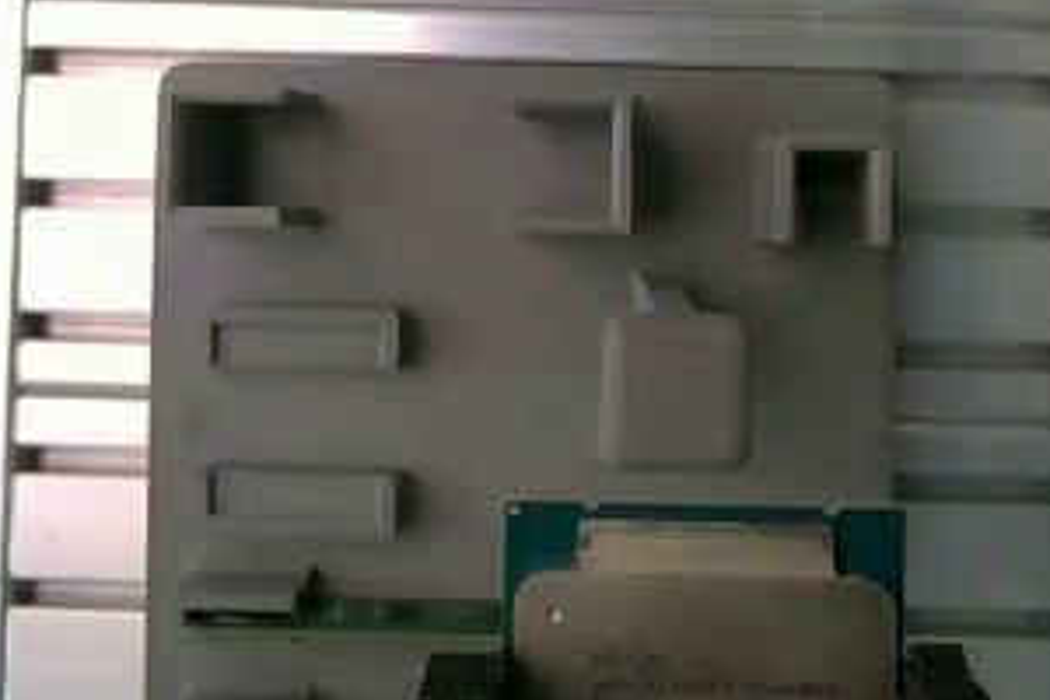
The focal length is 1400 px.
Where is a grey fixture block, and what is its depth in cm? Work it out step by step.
Location: (460, 292)
Opposite edges: (152, 416), (890, 416)
Span in the image = 890 - 152 = 738 px
Actual span ≈ 21.7 cm
Distance = focal length * actual span / span in the image = 1400 * 21.7 / 738 = 41.2 cm
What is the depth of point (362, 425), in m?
0.407
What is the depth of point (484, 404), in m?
0.408
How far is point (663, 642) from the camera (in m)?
0.152
